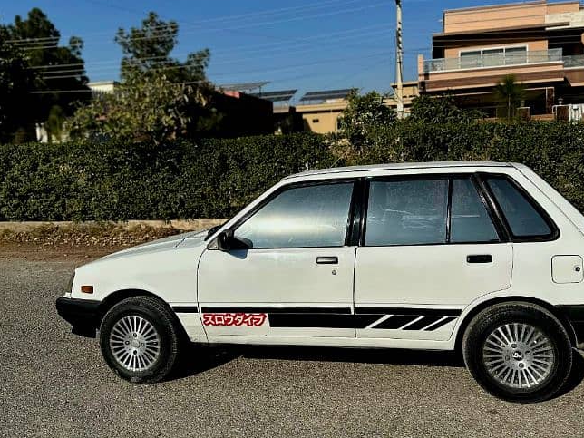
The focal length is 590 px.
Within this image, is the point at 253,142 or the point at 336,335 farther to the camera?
the point at 253,142

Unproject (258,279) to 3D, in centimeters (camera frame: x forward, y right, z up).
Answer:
(447, -25, -46)

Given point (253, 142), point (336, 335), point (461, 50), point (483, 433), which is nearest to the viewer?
point (483, 433)

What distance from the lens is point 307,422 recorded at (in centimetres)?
400

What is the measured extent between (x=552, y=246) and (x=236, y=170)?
9126mm

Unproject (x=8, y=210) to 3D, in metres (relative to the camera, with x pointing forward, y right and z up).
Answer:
(13.70, -6.44, 0.19)

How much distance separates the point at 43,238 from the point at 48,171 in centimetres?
148

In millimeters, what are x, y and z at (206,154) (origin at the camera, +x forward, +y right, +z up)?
(12693, -1835, 1386)

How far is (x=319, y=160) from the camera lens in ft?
40.3

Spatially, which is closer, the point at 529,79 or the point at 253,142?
the point at 253,142

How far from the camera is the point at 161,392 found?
4586 mm

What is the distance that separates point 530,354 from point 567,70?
2803 cm

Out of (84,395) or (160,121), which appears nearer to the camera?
(84,395)

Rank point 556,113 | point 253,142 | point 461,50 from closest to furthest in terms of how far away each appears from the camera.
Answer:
point 253,142 < point 556,113 < point 461,50

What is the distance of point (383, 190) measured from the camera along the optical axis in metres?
4.49

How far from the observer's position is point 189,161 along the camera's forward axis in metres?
12.8

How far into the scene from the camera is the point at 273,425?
3.97 meters

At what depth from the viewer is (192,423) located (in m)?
4.03

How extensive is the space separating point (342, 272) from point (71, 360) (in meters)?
2.71

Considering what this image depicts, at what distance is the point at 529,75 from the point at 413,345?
2738cm

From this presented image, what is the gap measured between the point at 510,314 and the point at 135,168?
10.4 m

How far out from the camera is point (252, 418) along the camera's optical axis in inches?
161

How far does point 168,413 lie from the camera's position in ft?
13.8
